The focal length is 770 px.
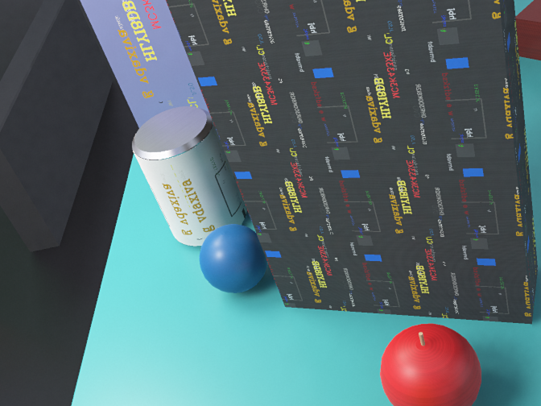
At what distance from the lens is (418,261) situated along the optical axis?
536 mm

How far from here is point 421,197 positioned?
495 millimetres

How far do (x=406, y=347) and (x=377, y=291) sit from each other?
0.290 feet

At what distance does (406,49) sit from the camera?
426 millimetres

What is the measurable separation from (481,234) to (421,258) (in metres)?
0.048

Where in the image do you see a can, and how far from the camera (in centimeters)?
(188, 173), 64.8 centimeters

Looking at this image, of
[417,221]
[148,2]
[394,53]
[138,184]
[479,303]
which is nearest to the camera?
[394,53]

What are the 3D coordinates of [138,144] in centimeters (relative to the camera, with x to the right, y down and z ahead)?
(-11.2, -5.0, 65.7)

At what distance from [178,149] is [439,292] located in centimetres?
23.9

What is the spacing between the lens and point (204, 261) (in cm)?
62.0

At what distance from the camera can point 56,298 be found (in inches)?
66.07

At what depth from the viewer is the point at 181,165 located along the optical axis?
2.107 feet

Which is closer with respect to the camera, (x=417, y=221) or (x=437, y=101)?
(x=437, y=101)

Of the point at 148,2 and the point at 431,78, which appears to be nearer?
the point at 431,78

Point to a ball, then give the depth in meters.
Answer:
[233,258], 0.609 meters

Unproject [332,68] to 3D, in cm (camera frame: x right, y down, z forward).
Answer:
(3.6, -7.8, 44.9)

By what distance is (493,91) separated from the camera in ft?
1.400

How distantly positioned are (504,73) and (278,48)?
0.126m

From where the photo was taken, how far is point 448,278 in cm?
53.8
